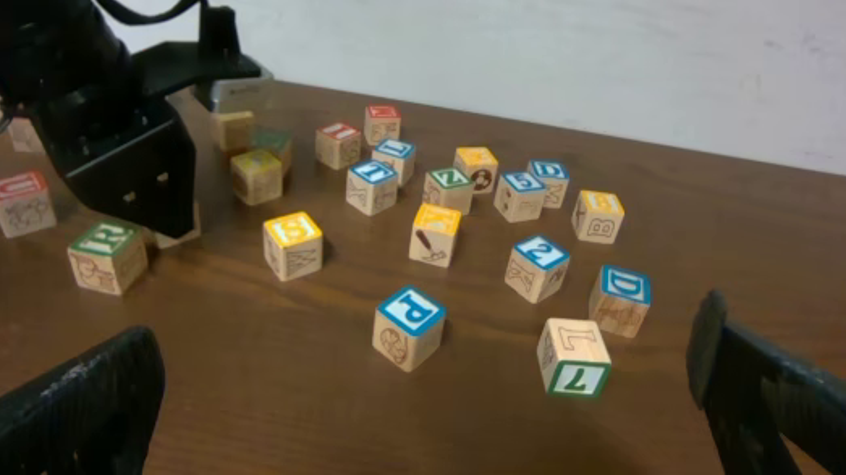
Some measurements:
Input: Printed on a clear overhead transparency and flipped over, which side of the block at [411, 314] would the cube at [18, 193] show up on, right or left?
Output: right
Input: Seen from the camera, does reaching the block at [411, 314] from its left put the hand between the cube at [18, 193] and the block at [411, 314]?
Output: yes
